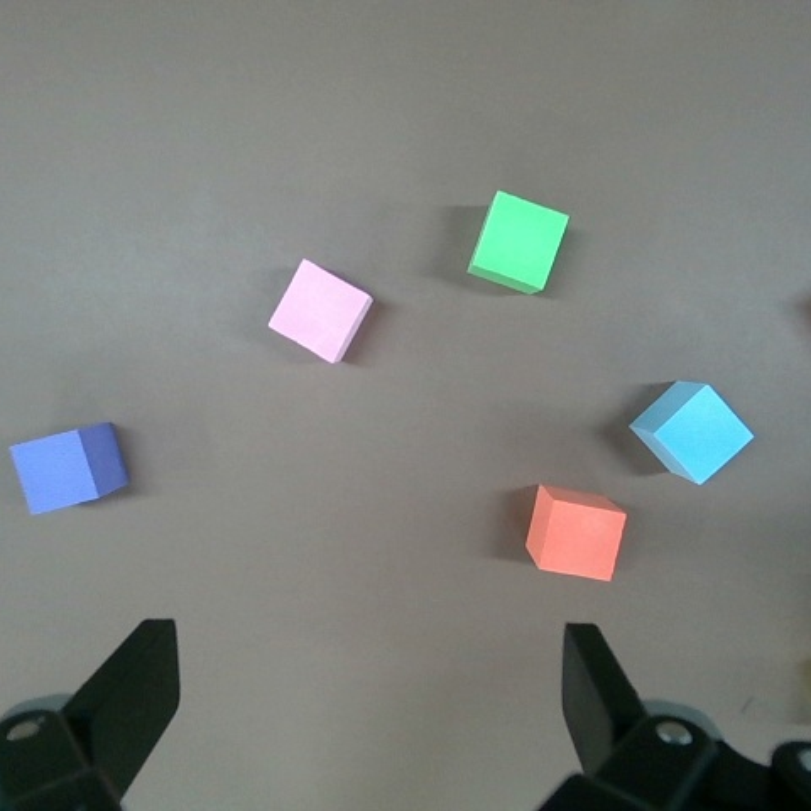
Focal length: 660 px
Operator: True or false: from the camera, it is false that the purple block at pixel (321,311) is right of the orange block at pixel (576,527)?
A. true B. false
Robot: A
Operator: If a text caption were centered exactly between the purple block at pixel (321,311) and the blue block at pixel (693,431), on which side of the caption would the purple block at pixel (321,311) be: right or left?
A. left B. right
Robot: A
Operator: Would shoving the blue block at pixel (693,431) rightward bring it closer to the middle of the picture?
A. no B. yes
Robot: A
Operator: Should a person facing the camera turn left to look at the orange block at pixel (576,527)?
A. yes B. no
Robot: A
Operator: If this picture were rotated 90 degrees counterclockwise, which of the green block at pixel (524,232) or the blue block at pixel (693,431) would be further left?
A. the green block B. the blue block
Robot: A
